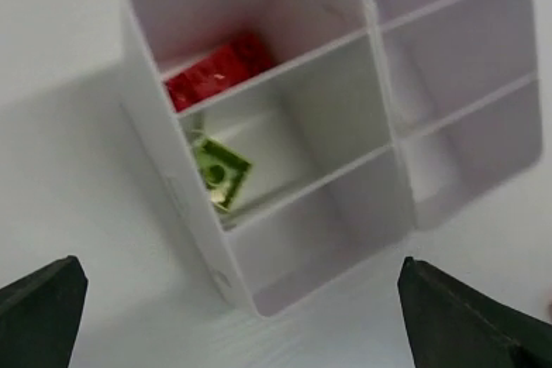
Prompt: In this photo, would you say the red lego at 217,72 is down or up from the lime-green lego at 220,168?
[A] down
[B] up
Response: [B] up

Prompt: Assume the gripper stays where it is. Does the lime-green lego at 220,168 need to move right to align with it?
[A] No
[B] Yes
Response: [B] Yes

Prompt: From the gripper, is the red lego at 217,72 toward the left or right edge of the image?
[A] right
[B] left
Response: [B] left

